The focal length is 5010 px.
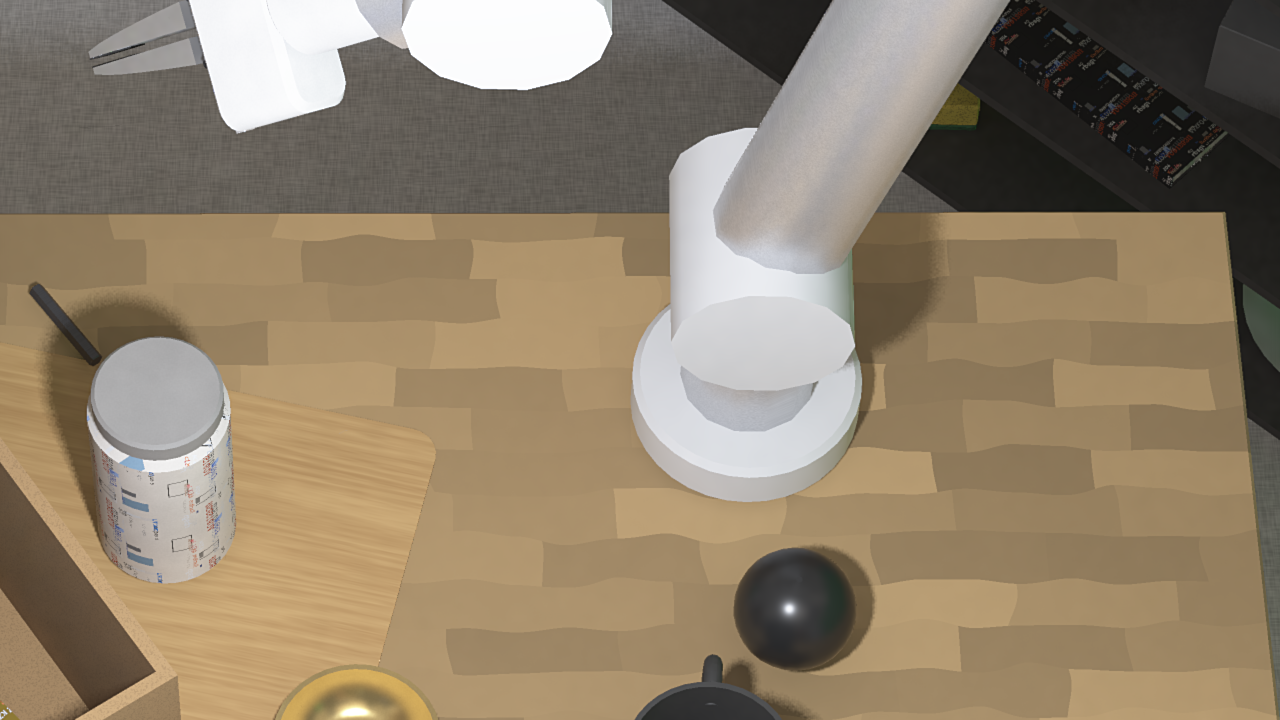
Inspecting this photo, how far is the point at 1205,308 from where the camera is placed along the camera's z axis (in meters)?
2.859

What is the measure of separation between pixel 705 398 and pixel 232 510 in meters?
0.266

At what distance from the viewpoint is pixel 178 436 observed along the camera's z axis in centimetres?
261.4

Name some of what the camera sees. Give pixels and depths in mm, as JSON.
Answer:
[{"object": "jar", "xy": [162, 460], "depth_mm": 2624}]

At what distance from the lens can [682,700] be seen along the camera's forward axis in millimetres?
2598

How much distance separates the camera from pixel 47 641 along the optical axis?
2.693 metres

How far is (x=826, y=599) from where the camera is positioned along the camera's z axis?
267.9cm

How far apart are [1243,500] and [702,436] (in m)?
0.306

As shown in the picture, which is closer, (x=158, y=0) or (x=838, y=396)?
(x=838, y=396)

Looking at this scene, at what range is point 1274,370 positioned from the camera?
367.0 cm

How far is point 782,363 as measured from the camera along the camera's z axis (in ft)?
8.761

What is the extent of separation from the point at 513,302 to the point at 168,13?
1.422 ft

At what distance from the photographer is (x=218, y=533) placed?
271.2 cm

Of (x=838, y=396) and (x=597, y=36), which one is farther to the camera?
(x=838, y=396)

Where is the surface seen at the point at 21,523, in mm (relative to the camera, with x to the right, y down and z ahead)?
(-322, 85, 2605)

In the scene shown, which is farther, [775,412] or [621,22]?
[621,22]

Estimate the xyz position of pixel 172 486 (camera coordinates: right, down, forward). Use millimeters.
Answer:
(-247, 67, 2640)

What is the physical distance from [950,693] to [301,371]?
1.342 ft
